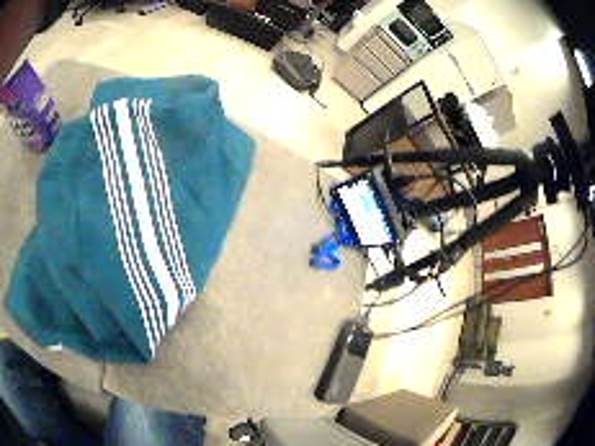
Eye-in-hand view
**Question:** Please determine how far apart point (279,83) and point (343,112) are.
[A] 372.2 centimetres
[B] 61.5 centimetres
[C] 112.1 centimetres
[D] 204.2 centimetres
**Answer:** [B] 61.5 centimetres

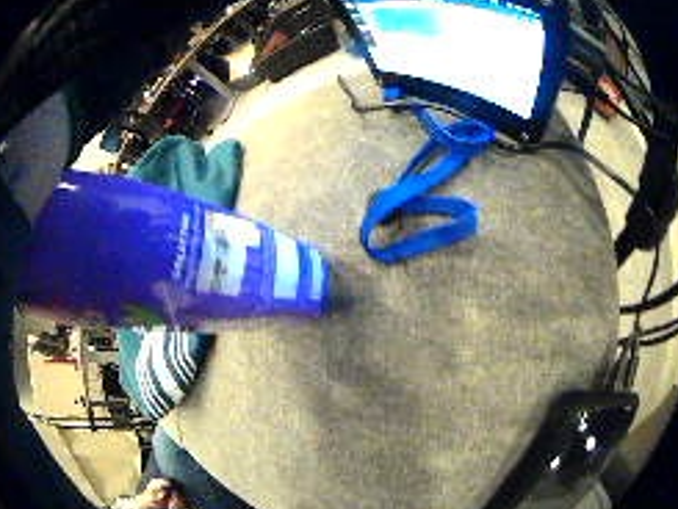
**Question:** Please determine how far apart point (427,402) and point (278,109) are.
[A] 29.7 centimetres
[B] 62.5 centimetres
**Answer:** [A] 29.7 centimetres

